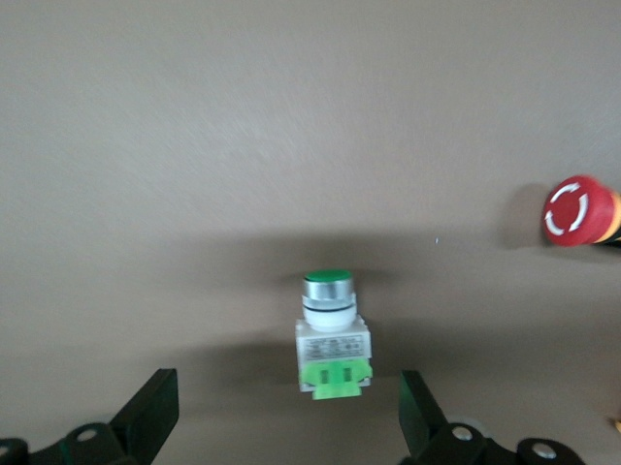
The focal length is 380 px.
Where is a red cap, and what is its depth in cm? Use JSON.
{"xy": [578, 210], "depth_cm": 19.5}
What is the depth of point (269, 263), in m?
0.21
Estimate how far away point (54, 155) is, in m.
0.20
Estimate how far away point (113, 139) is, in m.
0.20
